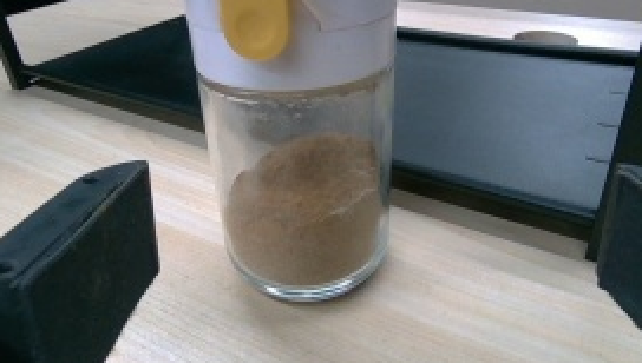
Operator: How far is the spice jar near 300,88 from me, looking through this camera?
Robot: The depth is 6.1 in.
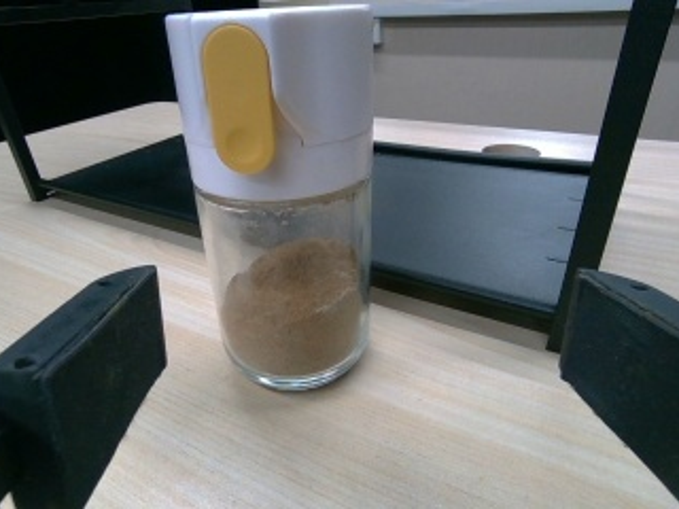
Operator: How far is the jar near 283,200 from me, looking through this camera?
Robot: The depth is 6.1 in.
